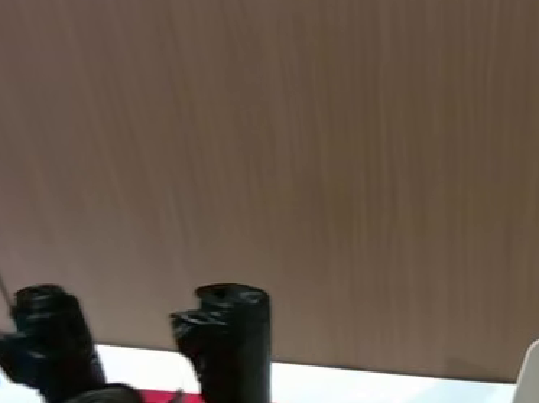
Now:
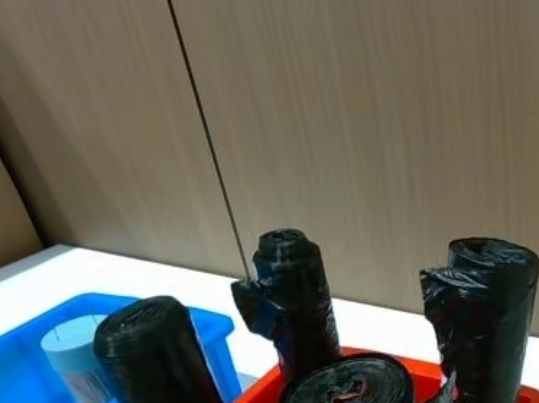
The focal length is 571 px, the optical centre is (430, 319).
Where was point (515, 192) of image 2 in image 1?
[278, 241]
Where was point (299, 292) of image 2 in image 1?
[60, 341]
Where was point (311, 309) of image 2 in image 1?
[73, 356]
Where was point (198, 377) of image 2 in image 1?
out of view
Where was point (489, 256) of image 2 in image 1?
[230, 298]
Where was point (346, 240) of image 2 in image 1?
[125, 289]
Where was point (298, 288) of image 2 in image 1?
[58, 337]
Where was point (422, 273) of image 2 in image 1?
[172, 316]
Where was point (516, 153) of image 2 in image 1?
[275, 207]
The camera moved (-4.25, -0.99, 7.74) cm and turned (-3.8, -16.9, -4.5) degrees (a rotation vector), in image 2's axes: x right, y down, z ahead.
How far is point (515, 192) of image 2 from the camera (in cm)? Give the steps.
Same point in image 1: (278, 241)
Lens distortion: small
Without the rotation = (278, 241) rotated by (3.8, 16.9, 4.5) degrees = (457, 200)
Parallax in x = 457 − 515 = -58 px
Pixels from centre = 457 − 430 = 27 px
Depth = (focal length × move right − pixels from centre × move ahead) / parallax = (571 × (-4.25) − 27 × 7.74) / (-58) = (-2426.75 − 208.98) / (-58) = -2635.73 / (-58) = 45.4 cm
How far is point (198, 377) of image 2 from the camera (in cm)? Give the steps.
Same point in image 1: out of view, so can't triangulate
Depth by eye ≈ 26.0 cm
